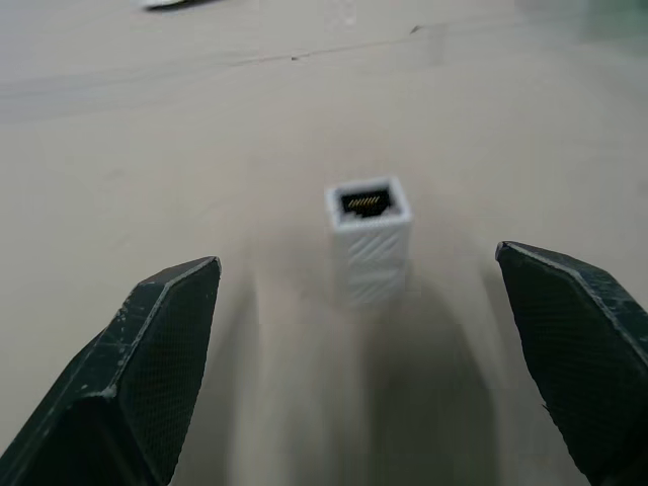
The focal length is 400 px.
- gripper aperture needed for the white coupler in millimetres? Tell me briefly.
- Looks like 19 mm.
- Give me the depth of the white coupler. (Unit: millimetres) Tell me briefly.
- Estimated at 101 mm.
